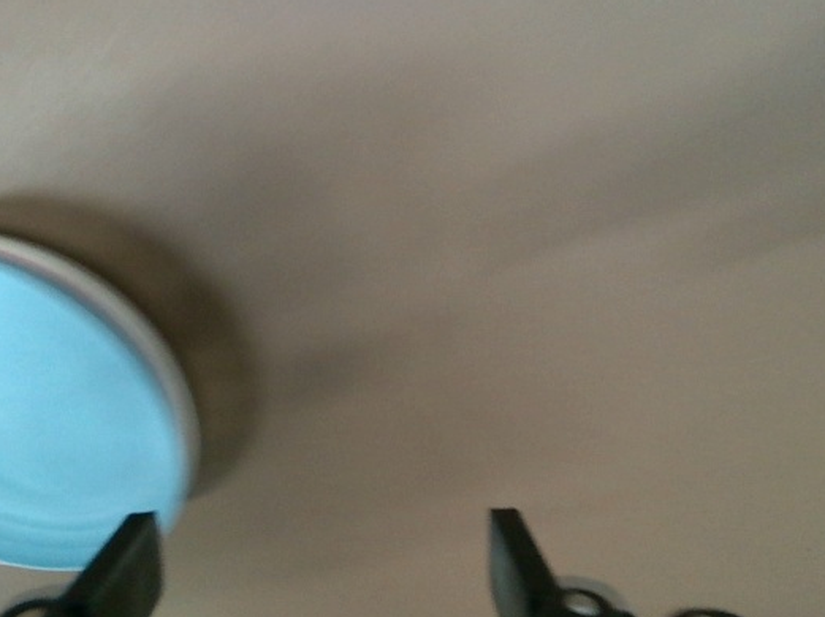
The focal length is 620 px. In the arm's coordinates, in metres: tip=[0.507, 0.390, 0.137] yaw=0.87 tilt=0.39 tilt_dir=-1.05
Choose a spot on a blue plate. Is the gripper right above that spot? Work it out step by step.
Blue plate: pixel (0, 408)
Going straight down, the gripper lands at: (380, 302)
Gap right in the image: about -0.182 m
Gap up in the image: about -0.056 m
Image right, in the arm's axes = (cos(yaw), sin(yaw)) = (cos(0.87), sin(0.87)) = (0.645, 0.764)
Image up, in the arm's axes = (-sin(yaw), cos(yaw)) = (-0.764, 0.645)
Move = gap right * image right + gap up * image up = -0.182 * (0.645, 0.764) + (-0.056) * (-0.764, 0.645) = (-0.075, -0.175) m
Target = tip + move = (0.507, 0.390) + (-0.075, -0.175) = (0.432, 0.215) m
Length of the move = sqrt((-0.075)^2 + (-0.175)^2) = 0.190 m
Lined up (within 0.02 m)? 0.190 >= 0.02, so no
